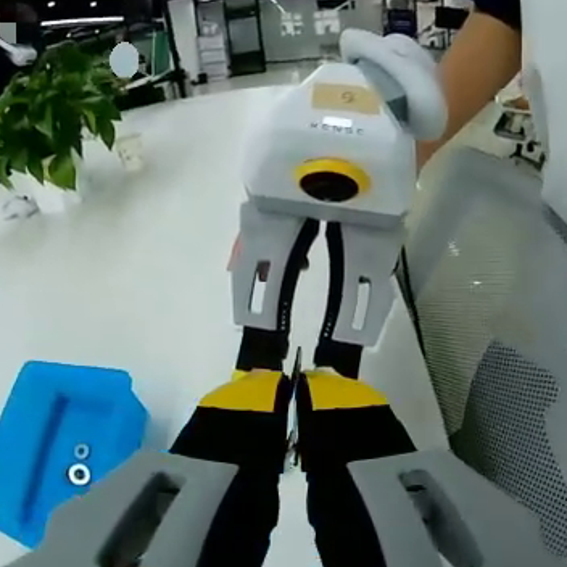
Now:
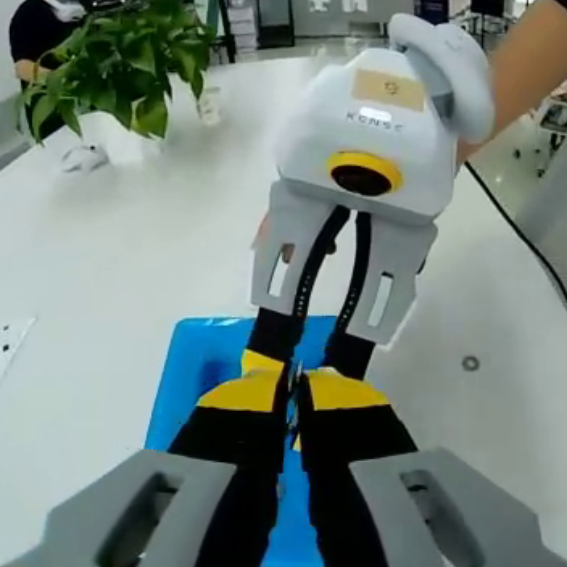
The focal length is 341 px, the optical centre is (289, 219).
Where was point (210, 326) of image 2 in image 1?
[45, 369]
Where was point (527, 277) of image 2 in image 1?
[387, 334]
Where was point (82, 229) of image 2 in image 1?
[6, 277]
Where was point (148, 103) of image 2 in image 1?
[58, 160]
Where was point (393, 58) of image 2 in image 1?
moved
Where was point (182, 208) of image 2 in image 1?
[80, 259]
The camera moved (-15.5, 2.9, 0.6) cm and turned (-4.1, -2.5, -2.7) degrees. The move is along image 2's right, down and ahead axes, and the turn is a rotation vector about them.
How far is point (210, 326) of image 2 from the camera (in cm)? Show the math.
Same point in image 1: (45, 369)
Lens distortion: too large to triangulate
Estimated depth ≈ 23.5 cm
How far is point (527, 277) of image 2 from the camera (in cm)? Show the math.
Same point in image 1: (387, 334)
Lens distortion: too large to triangulate
Estimated depth ≈ 29.9 cm
